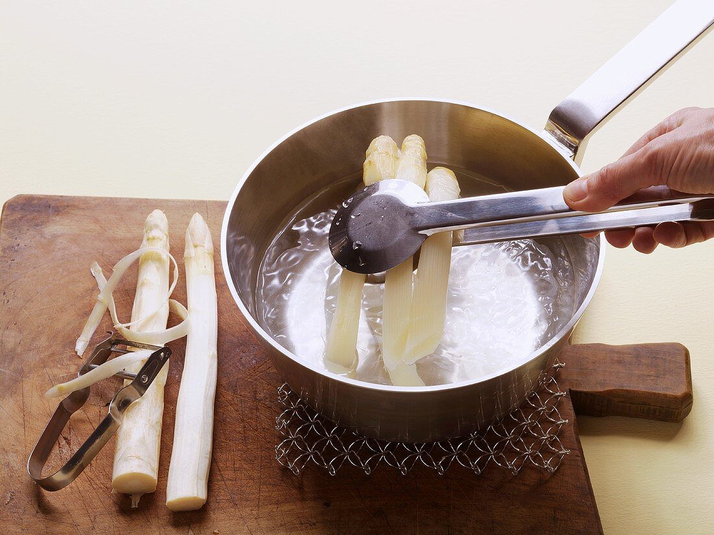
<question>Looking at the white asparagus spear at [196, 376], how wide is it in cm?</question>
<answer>2.0</answer>
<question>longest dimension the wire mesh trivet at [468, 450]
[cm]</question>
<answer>16.4</answer>
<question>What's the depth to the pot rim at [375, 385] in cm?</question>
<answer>52.3</answer>
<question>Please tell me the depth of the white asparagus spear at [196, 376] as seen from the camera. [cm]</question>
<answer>62.4</answer>
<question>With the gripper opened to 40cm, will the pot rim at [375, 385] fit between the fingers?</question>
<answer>yep</answer>
